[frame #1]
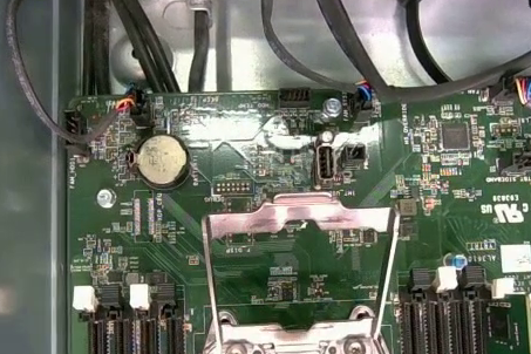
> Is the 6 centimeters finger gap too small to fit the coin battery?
Nope.
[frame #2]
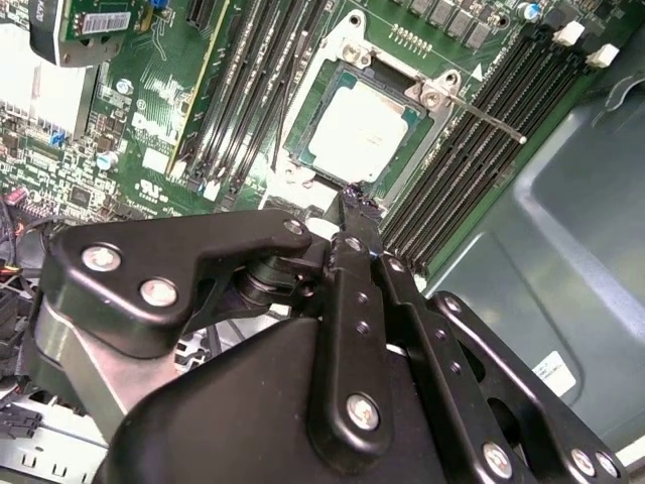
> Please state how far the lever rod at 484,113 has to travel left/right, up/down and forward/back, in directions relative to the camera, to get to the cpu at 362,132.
6.3 centimeters to the left, 0.9 centimeters down, 0.4 centimeters forward.
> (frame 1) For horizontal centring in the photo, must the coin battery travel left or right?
Right.
